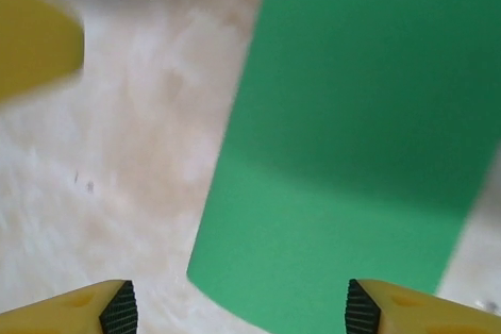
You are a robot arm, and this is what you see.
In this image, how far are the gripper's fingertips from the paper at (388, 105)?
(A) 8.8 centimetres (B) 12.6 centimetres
A
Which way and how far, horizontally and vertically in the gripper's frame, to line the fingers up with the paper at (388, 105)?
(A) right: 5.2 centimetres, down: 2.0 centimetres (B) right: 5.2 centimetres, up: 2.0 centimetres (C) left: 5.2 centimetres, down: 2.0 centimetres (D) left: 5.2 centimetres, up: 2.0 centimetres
B
